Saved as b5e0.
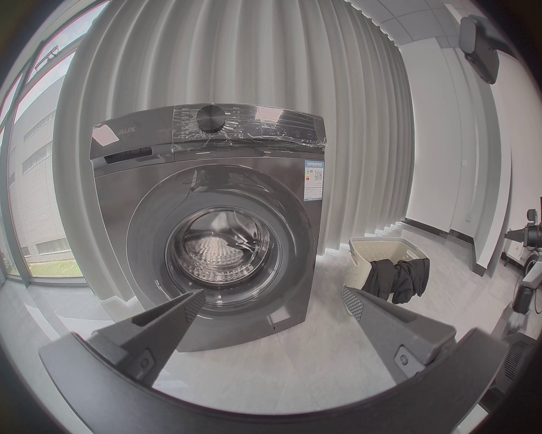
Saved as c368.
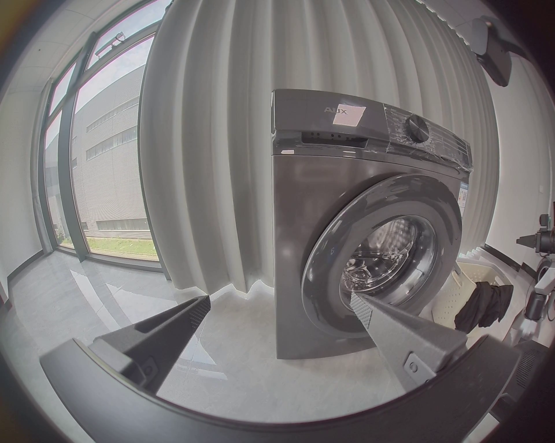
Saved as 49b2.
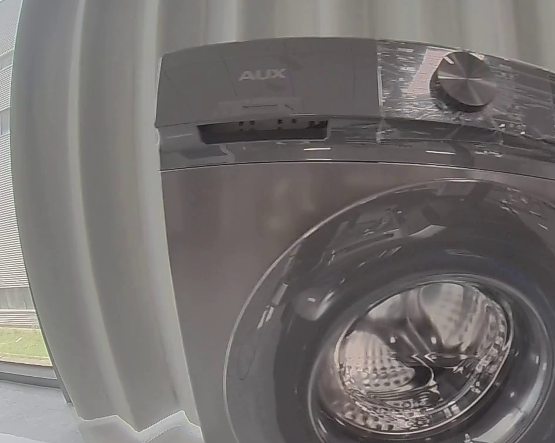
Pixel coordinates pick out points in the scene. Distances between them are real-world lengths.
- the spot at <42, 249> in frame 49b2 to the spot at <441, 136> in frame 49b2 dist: 969 mm
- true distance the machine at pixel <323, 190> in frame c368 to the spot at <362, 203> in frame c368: 71 mm
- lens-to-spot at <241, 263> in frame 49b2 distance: 303 mm
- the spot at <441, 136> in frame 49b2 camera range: 261 mm
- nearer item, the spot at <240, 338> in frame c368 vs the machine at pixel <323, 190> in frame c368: the machine at pixel <323, 190> in frame c368
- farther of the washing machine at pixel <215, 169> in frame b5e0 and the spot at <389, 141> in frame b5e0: the spot at <389, 141> in frame b5e0
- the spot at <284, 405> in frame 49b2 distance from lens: 283 mm
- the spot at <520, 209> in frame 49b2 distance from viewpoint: 226 mm
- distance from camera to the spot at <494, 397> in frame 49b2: 322 mm
